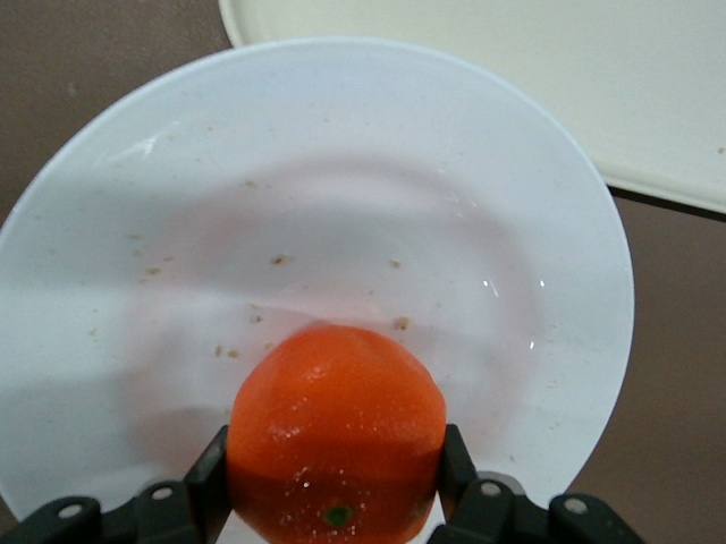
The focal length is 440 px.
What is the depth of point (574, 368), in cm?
18.5
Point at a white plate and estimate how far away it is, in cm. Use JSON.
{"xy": [340, 170], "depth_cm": 14.9}
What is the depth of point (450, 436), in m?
0.143
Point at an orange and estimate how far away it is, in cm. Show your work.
Location: (335, 419)
Opposite edges: (228, 434), (444, 434)
Apparent size = 444 - 228 = 216 px
Real size ≈ 6.2 cm
Depth = focal length * real size / apparent size = 440 * 6.2 / 216 = 12.6 cm
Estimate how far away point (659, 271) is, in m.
0.209
